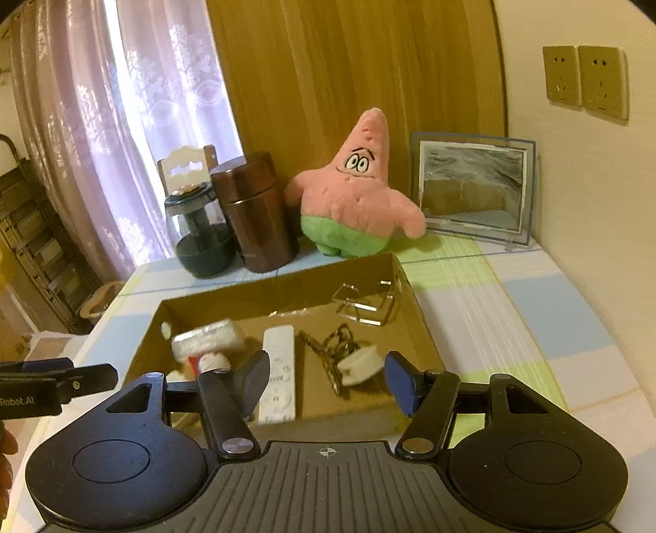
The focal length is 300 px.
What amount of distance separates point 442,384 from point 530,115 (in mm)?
512

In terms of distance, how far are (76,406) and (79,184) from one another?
1.67 meters

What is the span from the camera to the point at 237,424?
0.214 ft

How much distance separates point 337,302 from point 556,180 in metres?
0.38

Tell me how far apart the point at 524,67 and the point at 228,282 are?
25.04 inches

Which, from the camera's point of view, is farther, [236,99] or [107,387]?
[236,99]

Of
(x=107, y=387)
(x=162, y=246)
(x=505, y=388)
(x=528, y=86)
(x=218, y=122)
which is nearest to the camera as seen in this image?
(x=505, y=388)

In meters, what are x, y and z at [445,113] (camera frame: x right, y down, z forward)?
(0.208, -0.298, 0.453)

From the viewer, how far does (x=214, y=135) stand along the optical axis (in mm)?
1241

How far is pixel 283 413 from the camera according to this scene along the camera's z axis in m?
0.28

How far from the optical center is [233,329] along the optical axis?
0.34 meters

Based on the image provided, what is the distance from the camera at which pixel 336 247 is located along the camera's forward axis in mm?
495

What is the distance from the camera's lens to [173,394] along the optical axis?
83mm

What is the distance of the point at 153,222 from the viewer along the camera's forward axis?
4.834 feet

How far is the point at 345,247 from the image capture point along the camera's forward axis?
47.9 centimetres

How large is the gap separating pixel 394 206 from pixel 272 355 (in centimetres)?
27.5

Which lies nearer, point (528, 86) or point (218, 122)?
point (528, 86)

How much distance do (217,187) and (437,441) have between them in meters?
0.49

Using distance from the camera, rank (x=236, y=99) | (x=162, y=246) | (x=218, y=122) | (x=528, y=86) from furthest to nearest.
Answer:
1. (x=162, y=246)
2. (x=218, y=122)
3. (x=236, y=99)
4. (x=528, y=86)

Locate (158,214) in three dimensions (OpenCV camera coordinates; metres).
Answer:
(-0.899, -0.369, 1.447)

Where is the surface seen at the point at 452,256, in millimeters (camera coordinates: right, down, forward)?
(197, -42, 454)

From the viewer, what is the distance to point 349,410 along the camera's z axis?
219 millimetres

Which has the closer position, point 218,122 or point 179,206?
point 179,206
